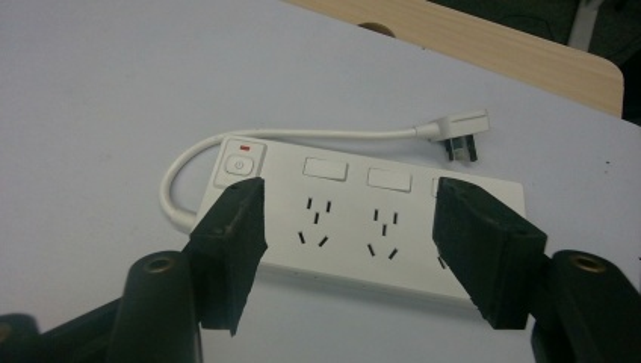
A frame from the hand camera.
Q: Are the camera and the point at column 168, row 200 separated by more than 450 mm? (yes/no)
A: No.
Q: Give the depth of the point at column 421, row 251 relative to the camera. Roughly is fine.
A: 204 mm.
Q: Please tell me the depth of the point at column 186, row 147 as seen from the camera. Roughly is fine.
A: 260 mm.
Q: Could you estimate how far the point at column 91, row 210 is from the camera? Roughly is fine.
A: 236 mm.
